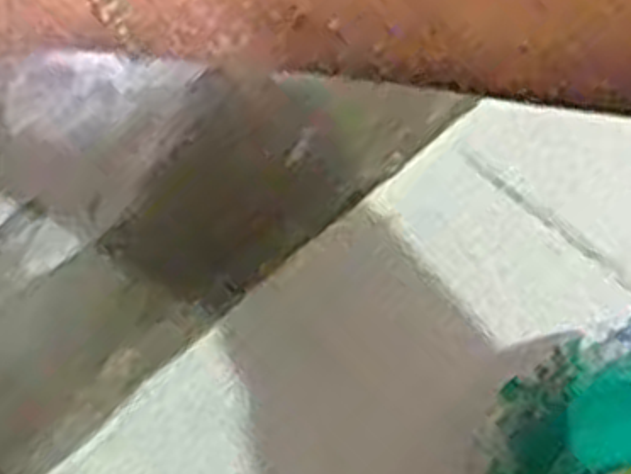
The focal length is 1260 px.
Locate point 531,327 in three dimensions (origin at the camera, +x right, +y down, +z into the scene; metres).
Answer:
(0.128, 0.053, 0.742)

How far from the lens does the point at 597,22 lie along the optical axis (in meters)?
0.285

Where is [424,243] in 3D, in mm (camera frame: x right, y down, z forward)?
(66, 4, 763)

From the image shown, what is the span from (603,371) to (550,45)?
15.60 inches

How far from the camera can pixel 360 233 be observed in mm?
768

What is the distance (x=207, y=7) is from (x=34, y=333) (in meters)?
0.322

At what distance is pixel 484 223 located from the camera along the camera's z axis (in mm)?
763

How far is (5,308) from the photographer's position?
0.550 meters

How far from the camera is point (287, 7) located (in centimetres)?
29.3

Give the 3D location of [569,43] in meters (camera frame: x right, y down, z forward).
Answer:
(0.059, -0.045, 0.291)

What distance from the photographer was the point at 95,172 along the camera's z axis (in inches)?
21.41

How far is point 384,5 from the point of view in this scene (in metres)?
0.292

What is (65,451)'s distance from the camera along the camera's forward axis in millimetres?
708

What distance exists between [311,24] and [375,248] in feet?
1.551

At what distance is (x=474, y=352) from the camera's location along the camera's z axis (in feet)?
2.450

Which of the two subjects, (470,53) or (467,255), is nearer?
(470,53)

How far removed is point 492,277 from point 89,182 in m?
0.296

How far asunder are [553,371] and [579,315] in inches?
3.87

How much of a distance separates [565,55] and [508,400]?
371 millimetres
